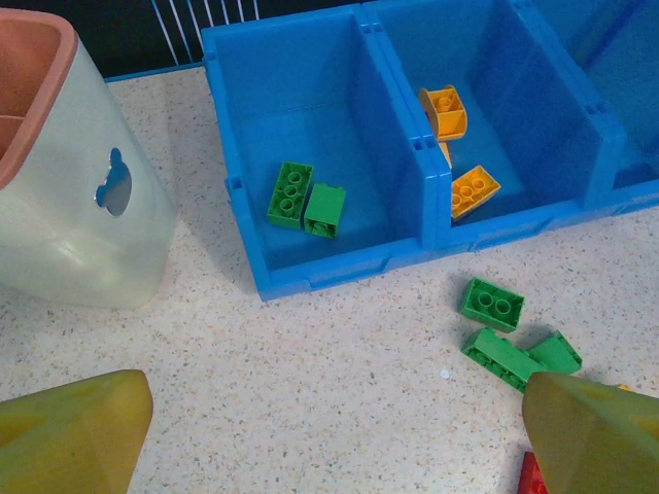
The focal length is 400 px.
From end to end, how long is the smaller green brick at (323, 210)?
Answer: 5.0cm
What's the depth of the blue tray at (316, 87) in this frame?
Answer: 44.3cm
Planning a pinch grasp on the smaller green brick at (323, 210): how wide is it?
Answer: 3.2cm
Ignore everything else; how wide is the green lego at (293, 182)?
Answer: 3.3cm
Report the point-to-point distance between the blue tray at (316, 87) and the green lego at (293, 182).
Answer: 12.3cm
